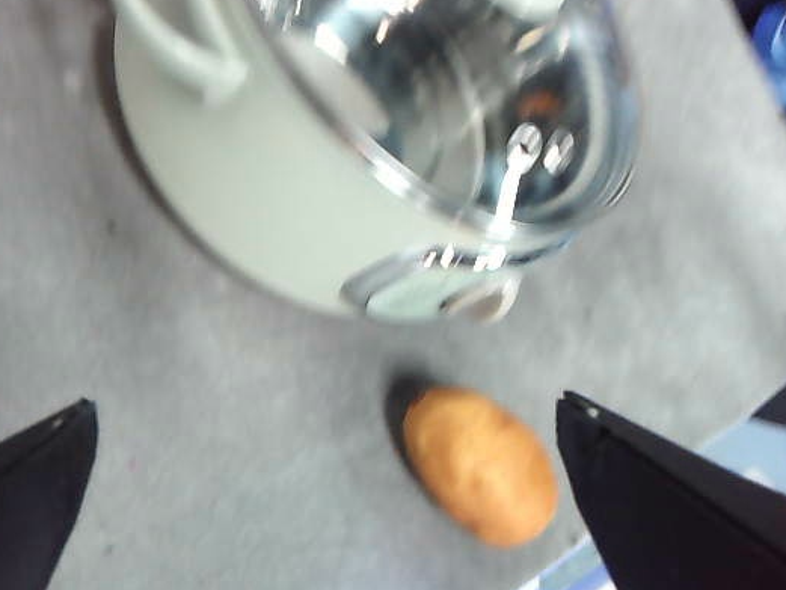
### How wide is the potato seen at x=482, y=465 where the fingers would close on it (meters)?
0.065 m

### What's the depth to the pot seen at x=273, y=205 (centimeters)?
27.9 cm

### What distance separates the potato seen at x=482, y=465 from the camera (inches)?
14.2 in

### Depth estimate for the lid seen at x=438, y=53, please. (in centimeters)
43.2 cm

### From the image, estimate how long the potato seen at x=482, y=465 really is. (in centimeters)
9.8 cm

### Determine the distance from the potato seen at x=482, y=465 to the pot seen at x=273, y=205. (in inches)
7.2 in

